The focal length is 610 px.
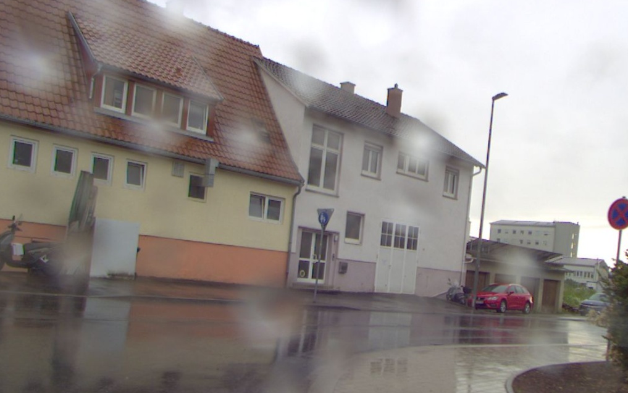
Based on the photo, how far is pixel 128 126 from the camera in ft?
63.9

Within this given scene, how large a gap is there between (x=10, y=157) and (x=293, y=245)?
10013mm

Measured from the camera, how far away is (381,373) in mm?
8334

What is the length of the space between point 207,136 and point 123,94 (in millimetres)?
3081

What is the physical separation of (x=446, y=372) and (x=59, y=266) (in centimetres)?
1130

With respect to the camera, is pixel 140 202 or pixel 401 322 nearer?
pixel 140 202

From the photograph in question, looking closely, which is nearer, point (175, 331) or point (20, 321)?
point (20, 321)

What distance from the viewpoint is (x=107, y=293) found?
17496 millimetres

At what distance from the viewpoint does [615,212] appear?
11357mm

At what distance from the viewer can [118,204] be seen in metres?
19.1

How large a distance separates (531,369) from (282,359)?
14.9m

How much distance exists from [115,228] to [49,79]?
4692 millimetres

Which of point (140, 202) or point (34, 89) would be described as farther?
point (140, 202)

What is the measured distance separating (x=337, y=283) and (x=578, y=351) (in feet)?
40.2

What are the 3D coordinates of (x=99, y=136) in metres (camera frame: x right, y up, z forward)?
(-6.10, 1.62, 18.35)

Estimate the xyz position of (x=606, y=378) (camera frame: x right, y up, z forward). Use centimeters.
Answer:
(462, -275, 905)

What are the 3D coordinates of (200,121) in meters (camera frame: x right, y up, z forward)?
(-3.89, 2.47, 22.09)

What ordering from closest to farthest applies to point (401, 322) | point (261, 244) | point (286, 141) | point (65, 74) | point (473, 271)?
point (65, 74)
point (261, 244)
point (286, 141)
point (401, 322)
point (473, 271)

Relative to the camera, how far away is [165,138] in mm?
20225

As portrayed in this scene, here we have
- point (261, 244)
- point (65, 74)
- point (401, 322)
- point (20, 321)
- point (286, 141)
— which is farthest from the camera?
point (401, 322)

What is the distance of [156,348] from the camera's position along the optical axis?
19.6 meters

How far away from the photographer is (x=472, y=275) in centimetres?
3254

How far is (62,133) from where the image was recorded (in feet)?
58.6
